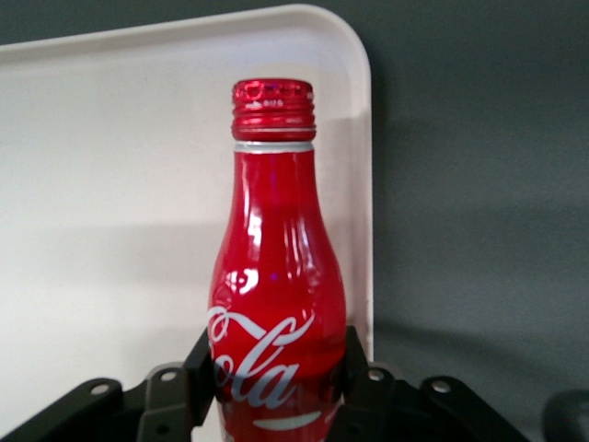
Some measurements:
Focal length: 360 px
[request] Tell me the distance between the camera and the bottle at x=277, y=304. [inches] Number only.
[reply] 4.3
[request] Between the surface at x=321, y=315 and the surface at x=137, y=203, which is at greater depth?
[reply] surface at x=137, y=203
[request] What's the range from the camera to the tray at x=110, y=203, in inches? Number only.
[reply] 8.2
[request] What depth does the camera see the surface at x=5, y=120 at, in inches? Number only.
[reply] 8.6
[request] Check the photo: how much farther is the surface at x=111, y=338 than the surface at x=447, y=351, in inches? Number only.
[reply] 1.3
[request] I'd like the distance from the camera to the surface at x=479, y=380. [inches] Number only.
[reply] 7.0
